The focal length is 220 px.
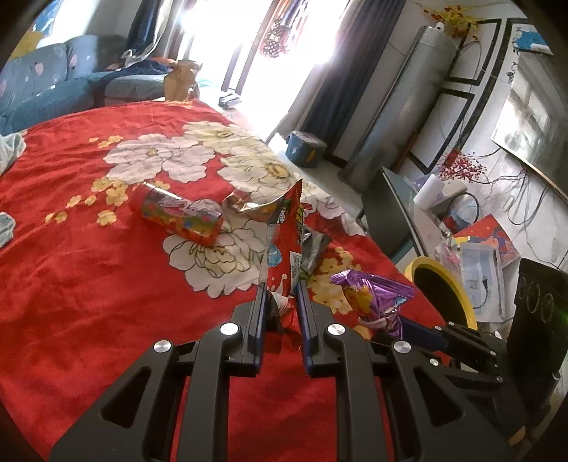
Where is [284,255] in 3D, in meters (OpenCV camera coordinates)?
(0.001, 0.013, 0.124)

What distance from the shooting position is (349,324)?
0.181 metres

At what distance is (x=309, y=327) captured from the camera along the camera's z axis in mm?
81

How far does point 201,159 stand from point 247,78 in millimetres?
2393

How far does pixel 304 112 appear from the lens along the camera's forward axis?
1806mm

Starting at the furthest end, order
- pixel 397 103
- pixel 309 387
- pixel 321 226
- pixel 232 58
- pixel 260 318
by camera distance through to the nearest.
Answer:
pixel 232 58 → pixel 397 103 → pixel 321 226 → pixel 309 387 → pixel 260 318

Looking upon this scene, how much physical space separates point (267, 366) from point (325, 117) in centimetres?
206.3

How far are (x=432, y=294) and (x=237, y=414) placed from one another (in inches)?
23.01

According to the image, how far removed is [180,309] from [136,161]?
217 millimetres

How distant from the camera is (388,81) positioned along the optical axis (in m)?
1.479

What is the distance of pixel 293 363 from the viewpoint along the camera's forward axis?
0.456ft

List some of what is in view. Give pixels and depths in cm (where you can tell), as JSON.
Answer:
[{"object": "red snack wrapper", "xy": [289, 227], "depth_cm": 13.4}, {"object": "red flowered bedspread", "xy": [89, 267]}]

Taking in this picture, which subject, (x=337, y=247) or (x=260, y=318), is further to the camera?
(x=337, y=247)

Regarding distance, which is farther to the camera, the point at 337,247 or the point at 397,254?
the point at 397,254

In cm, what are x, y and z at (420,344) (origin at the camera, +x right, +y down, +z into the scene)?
(11.0, 8.9, 13.2)

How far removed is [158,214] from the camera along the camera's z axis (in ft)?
0.564

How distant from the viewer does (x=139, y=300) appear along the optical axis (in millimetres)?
129

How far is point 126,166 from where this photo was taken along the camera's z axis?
0.219 m
